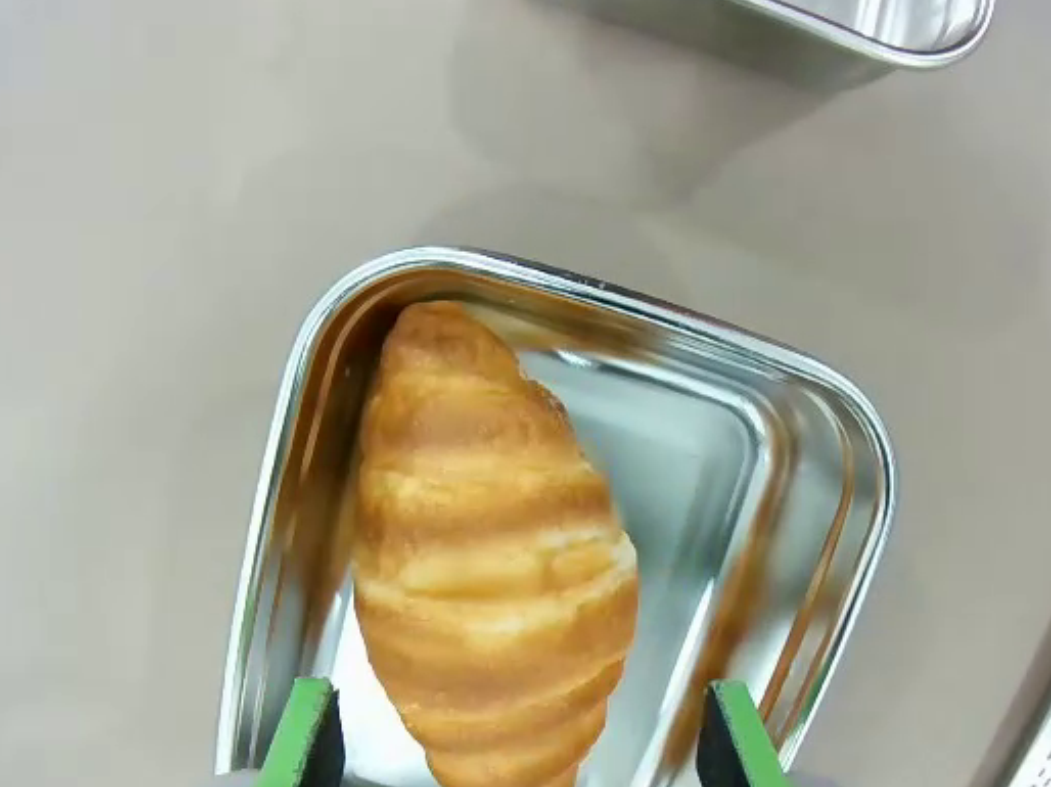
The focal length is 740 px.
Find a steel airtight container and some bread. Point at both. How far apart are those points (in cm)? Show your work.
Steel airtight container: pixel (710, 452), depth ≈ 19.3 cm
Bread: pixel (491, 636), depth ≈ 16.1 cm
Offset in the image plane ≈ 6.9 cm
Depth offset = 19.3 - 16.1 = 3.2 cm
Total distance = √(offset in the image plane² + depth offset²) = √(6.9² + 3.2²) = 7.6 cm
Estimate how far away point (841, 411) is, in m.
0.144
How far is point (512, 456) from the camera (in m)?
0.163
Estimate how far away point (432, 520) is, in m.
0.159
